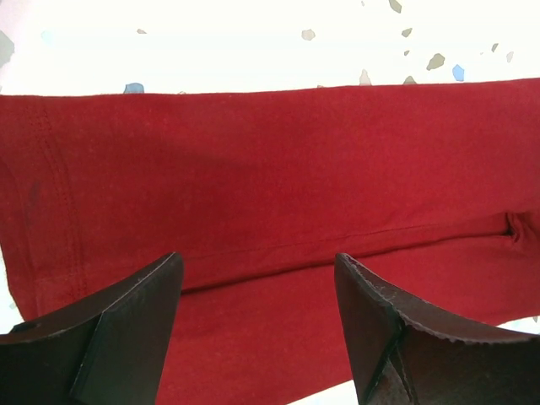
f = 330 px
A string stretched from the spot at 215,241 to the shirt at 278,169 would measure 6 cm.
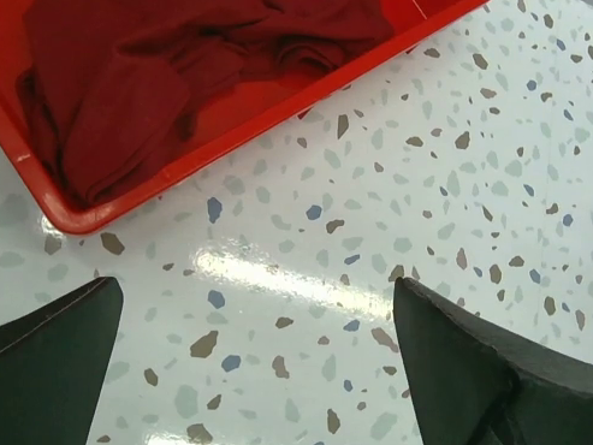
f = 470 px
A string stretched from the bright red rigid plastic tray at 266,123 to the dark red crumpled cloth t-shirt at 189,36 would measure 10 cm.
